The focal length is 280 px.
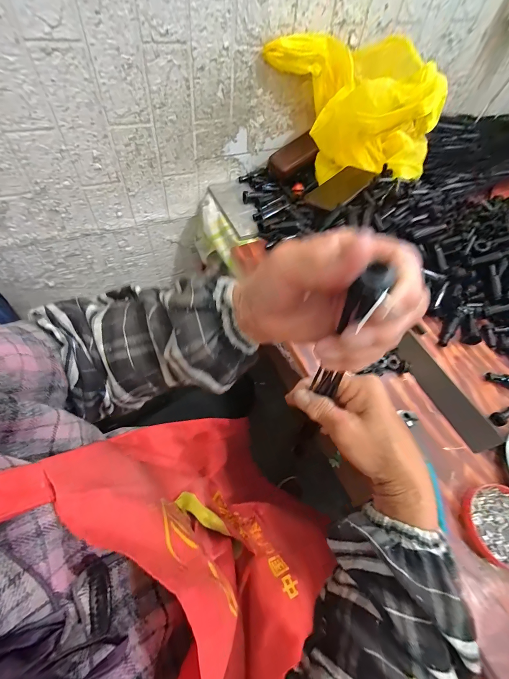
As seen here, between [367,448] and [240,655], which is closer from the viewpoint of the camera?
[367,448]

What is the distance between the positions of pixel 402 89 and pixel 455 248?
0.890ft

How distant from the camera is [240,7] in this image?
0.442 metres

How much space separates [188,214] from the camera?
2.293 feet

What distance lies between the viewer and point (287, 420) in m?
0.794

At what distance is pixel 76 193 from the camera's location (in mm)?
560

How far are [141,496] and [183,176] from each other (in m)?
0.629

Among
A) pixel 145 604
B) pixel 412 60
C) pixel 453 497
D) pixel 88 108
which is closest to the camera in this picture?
pixel 145 604

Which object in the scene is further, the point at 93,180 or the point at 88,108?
the point at 93,180

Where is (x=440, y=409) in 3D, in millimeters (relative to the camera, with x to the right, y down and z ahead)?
(265, 100, 402)

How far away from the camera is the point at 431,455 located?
35.9 cm

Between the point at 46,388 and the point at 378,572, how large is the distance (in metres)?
0.285

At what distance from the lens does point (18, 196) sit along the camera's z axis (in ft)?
1.721

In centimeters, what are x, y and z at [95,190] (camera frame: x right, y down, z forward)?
(-32.2, -30.1, 56.9)

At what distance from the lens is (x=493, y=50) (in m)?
0.705

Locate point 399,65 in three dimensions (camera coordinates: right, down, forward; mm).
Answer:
(280, -530, 543)

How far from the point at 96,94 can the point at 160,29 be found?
139 millimetres

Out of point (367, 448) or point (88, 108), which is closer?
point (367, 448)

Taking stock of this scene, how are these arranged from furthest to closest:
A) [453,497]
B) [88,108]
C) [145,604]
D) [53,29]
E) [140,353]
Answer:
1. [88,108]
2. [53,29]
3. [453,497]
4. [140,353]
5. [145,604]

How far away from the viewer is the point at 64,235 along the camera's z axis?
61.3 centimetres

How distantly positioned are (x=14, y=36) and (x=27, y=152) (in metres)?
0.148

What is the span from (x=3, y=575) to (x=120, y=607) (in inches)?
3.30

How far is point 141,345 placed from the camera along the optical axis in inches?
9.83
